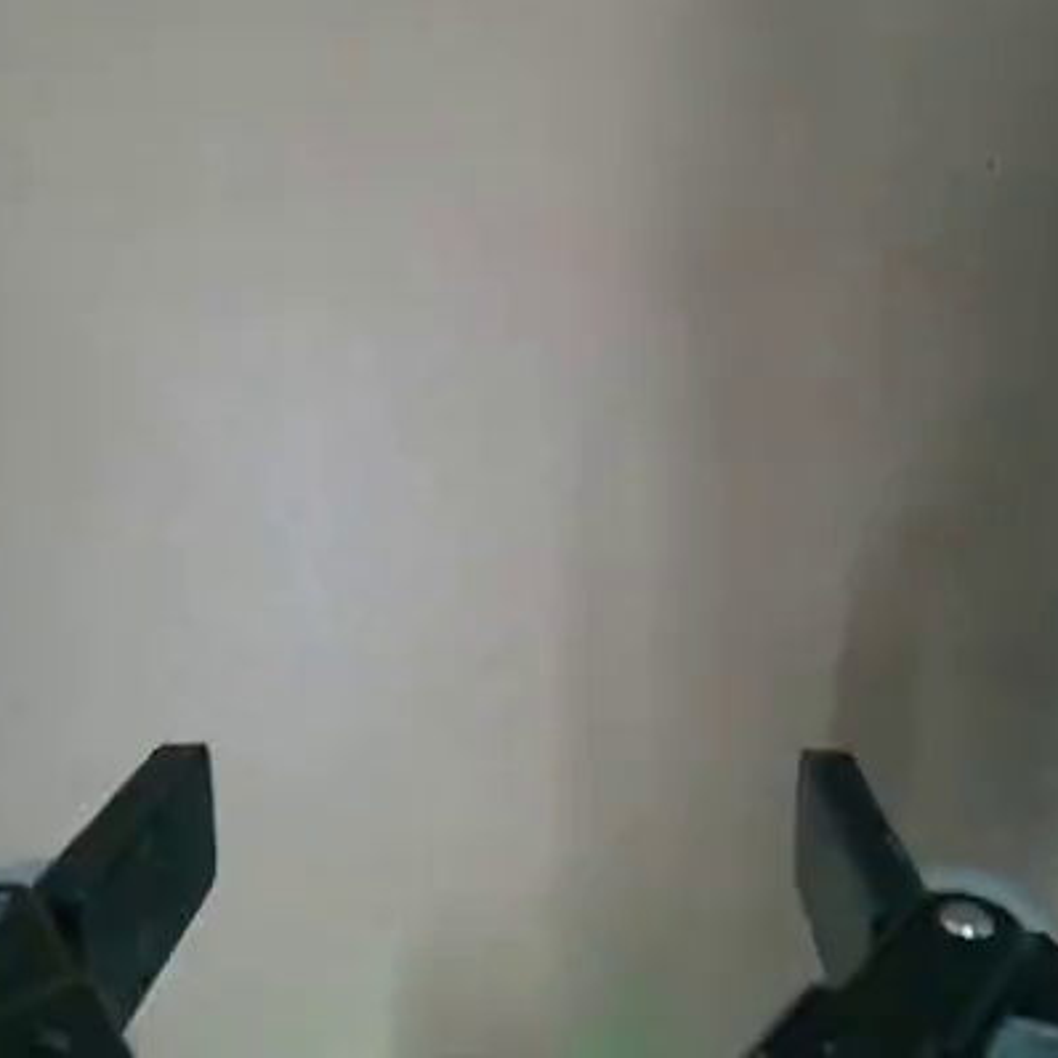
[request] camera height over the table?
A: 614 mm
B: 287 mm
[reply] A
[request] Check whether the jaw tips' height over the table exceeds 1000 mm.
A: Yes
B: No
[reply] B
